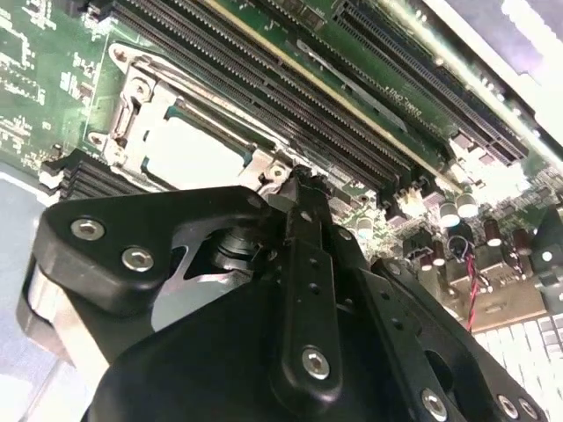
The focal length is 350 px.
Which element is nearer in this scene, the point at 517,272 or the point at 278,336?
the point at 278,336

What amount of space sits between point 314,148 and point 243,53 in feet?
0.163

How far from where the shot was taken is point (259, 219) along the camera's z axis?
4.44 inches

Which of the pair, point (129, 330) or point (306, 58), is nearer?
point (129, 330)

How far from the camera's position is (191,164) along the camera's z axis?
0.550 feet

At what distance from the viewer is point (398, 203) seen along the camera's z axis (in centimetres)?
15.2

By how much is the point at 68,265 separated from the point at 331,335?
52 millimetres

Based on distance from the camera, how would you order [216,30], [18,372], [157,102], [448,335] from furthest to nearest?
[18,372]
[157,102]
[216,30]
[448,335]

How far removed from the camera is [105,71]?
0.148m

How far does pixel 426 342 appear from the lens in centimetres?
9.3

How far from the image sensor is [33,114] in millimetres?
175

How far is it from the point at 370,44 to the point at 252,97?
2.01 inches

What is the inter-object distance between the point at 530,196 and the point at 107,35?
19.1 cm

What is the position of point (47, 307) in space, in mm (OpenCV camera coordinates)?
(-48, 20, 71)

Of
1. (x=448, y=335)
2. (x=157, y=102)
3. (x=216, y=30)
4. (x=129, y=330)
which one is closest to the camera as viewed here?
(x=129, y=330)

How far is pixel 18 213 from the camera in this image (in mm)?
201

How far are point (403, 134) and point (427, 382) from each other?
7.7 cm

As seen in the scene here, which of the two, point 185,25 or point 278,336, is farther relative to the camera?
point 185,25

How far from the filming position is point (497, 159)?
14.4 centimetres

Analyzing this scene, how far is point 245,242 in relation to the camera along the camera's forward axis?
0.112 m

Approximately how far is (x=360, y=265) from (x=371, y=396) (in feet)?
0.148

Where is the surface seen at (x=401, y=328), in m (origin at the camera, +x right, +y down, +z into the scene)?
(0.029, 0.028, 0.082)

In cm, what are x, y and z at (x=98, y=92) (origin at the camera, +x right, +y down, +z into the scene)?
(-8.2, -5.3, 15.7)
